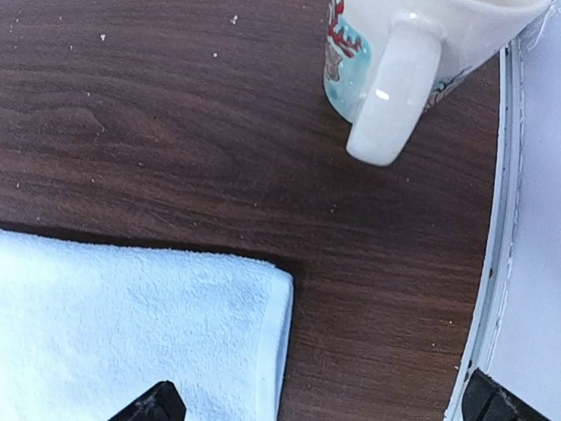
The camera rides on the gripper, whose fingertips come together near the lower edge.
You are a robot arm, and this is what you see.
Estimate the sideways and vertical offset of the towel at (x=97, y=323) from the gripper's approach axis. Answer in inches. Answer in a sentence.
Aligning the claw with the towel at (x=97, y=323) in the gripper's frame takes 5.9 inches left and 1.9 inches down.
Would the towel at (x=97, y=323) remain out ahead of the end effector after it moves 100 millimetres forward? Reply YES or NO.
NO.
